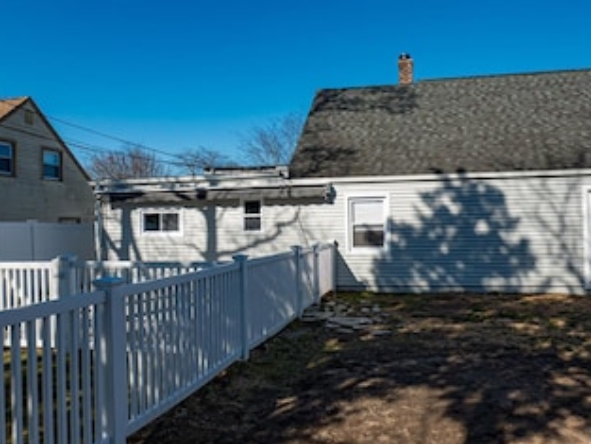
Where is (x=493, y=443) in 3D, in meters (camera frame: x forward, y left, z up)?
(4.14, -1.42, -1.57)

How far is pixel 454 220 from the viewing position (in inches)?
496

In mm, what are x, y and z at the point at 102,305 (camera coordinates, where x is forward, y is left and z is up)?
(3865, 1274, -546)

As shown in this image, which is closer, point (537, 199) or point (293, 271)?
point (293, 271)

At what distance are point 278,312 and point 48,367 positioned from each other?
483cm

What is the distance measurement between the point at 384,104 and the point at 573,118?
4888mm

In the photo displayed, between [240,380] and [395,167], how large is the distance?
27.2ft

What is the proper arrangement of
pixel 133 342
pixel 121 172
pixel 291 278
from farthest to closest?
pixel 121 172 > pixel 291 278 > pixel 133 342

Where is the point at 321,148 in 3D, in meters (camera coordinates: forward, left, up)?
(14.53, -0.68, 1.89)

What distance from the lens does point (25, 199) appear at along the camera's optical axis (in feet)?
66.3

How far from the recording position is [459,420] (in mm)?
4607

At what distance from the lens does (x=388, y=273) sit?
42.3 feet

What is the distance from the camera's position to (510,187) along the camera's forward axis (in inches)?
485

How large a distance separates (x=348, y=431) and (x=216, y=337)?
189cm

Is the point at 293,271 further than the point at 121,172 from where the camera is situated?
No

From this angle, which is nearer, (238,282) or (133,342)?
(133,342)

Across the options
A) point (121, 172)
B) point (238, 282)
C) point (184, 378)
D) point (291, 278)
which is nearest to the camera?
point (184, 378)

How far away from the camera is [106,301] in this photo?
387cm

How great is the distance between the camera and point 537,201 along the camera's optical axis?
12207 mm

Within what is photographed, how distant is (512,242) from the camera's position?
1233cm

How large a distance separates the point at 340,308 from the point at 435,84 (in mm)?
8926

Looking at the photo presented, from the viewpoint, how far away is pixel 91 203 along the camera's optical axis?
79.8 ft

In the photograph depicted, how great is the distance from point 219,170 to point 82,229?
16.2ft
